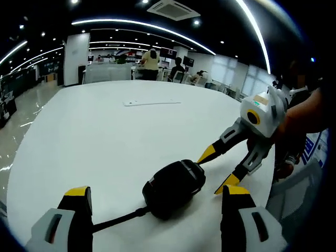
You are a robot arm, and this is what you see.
<question>At what distance from the camera does the surface at <248, 152> appear in centimetres? No need to be exact. Write numbers in words.</question>
<answer>thirty-two centimetres</answer>
<question>What's the depth to the surface at <152, 53> in centimetres? No need to be exact. Write numbers in words.</question>
<answer>two hundred sixty-nine centimetres</answer>
<question>Answer this for the image: the tape measure at <174, 187> closer to the camera than the surface at <183, 101>? (yes/no)</question>
<answer>yes</answer>
<question>Could you work out the distance between the surface at <107, 92> and the tape measure at <174, 187> in centimetres? No need to be exact. Write numbers in words.</question>
<answer>sixty-two centimetres</answer>
<question>The surface at <151, 167> is how far from the camera in centimetres? No need to be exact. Write numbers in words.</question>
<answer>twenty-two centimetres</answer>
<question>How distant is the surface at <183, 101> from the surface at <152, 53> in centimetres? No need to be exact. Write numbers in words.</question>
<answer>three hundred six centimetres</answer>
